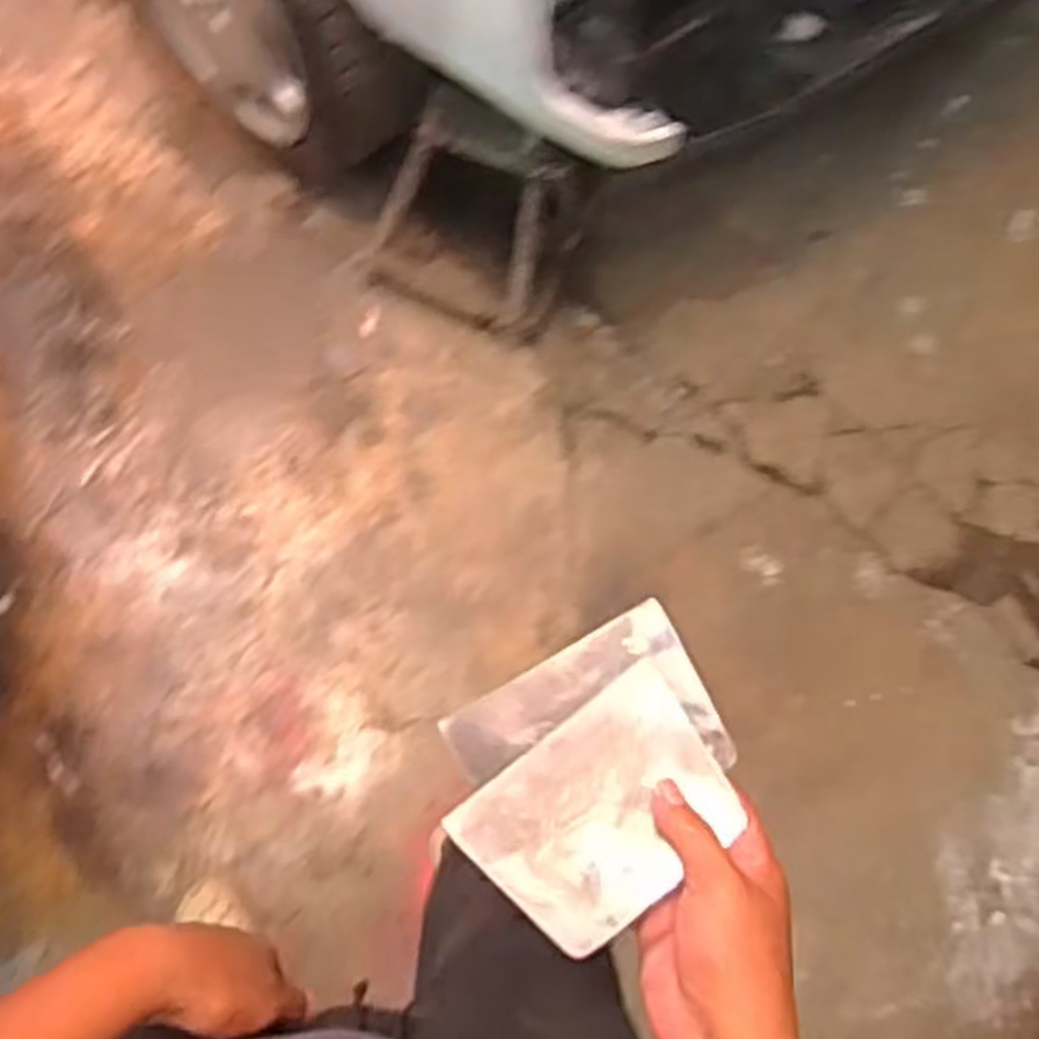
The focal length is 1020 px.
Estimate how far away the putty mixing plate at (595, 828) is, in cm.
54.3
